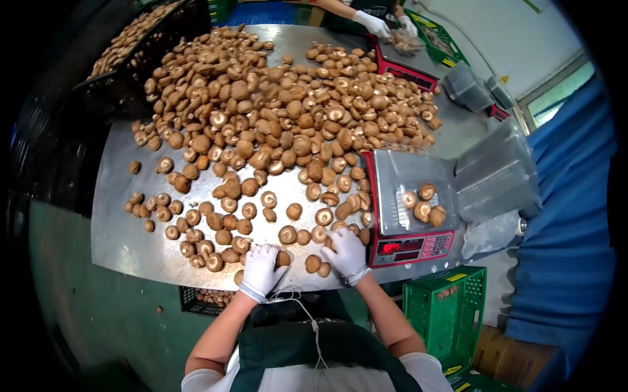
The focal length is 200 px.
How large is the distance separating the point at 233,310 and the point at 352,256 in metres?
0.286

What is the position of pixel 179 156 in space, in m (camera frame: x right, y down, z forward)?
(-0.401, -0.130, 0.490)

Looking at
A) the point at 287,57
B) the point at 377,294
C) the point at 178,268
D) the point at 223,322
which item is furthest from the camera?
the point at 287,57

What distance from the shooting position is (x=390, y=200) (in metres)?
0.462

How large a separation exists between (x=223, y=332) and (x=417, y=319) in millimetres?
760

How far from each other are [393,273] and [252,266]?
1.308ft

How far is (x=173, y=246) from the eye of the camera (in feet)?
1.491

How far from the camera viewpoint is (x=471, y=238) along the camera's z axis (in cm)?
53.0

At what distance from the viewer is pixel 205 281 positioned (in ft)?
1.504

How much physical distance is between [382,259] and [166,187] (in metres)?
0.645

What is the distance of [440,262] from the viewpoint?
57.7 cm

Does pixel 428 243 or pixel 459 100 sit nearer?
pixel 428 243

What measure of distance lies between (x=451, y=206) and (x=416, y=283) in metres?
0.456

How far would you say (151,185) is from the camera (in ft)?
1.555

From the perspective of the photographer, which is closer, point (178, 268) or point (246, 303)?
point (246, 303)

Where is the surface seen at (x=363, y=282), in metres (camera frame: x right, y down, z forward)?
(0.107, 0.180, 0.408)

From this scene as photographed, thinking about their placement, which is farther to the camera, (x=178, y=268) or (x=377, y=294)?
(x=178, y=268)

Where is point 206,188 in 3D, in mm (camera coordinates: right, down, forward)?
(-305, -35, 507)

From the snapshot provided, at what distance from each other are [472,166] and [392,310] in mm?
535

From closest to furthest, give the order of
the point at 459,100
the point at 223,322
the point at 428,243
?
the point at 223,322
the point at 428,243
the point at 459,100

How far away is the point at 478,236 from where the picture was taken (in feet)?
1.632

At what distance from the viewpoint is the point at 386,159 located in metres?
0.482

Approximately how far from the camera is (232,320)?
1.102 ft
